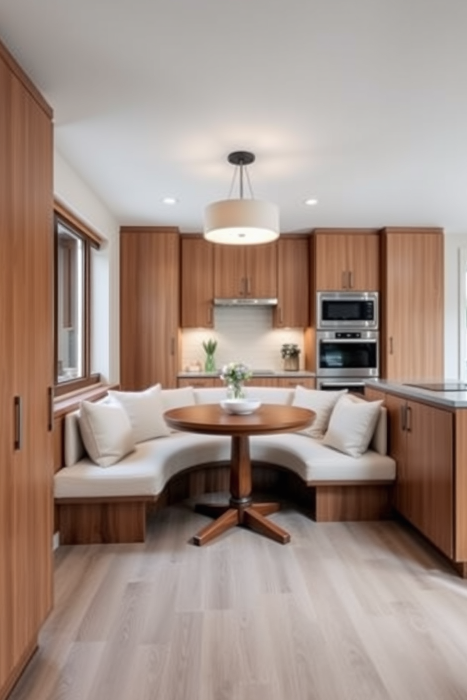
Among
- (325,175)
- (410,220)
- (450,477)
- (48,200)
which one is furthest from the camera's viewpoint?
(410,220)

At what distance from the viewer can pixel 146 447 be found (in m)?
3.25

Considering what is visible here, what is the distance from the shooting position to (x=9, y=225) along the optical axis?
1.58 m

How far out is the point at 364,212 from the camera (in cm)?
424

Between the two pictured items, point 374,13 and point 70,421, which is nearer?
point 374,13

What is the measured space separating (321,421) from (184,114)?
94.3 inches

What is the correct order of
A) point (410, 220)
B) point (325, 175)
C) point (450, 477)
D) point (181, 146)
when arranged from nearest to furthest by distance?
1. point (450, 477)
2. point (181, 146)
3. point (325, 175)
4. point (410, 220)

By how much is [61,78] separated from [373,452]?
9.54ft

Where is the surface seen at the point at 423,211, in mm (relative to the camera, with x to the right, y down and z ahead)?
(1798, -1312, 4222)

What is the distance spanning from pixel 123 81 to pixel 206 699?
2.50 m

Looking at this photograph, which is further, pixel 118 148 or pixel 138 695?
pixel 118 148

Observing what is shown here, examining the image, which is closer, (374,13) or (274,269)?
(374,13)

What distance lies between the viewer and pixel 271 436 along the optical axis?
3.59 metres

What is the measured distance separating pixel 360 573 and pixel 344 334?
9.41 feet

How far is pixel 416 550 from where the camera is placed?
104 inches

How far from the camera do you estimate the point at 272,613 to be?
2.02 metres

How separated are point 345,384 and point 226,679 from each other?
140 inches

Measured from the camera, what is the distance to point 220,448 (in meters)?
3.57

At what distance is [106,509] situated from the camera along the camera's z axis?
9.02 ft

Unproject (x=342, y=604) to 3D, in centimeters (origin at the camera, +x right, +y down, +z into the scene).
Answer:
(51, 119, 209)

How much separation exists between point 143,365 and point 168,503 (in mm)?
1697

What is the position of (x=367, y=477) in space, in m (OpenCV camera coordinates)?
(0.91, 0.86, 3.02)

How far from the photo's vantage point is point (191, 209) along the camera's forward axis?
4154 mm
